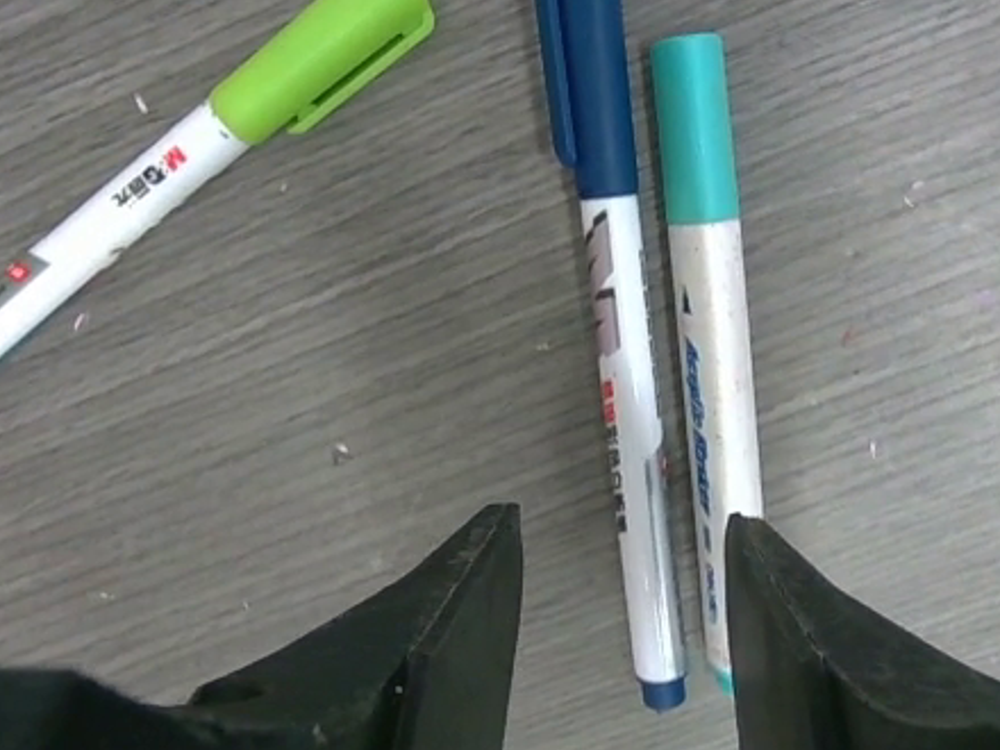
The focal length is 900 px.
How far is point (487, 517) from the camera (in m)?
0.14
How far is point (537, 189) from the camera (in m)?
0.16
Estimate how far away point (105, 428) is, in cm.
17.3
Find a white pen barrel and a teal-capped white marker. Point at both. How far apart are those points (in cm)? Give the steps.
White pen barrel: at (610, 219), depth ≈ 15.2 cm
Teal-capped white marker: at (689, 76), depth ≈ 14.5 cm
Gap in the image plane ≈ 2.6 cm
Depth gap = 15.2 − 14.5 = 0.7 cm
Distance = √(gap in the image plane² + depth gap²) = √(2.6² + 0.7²) = 2.7 cm
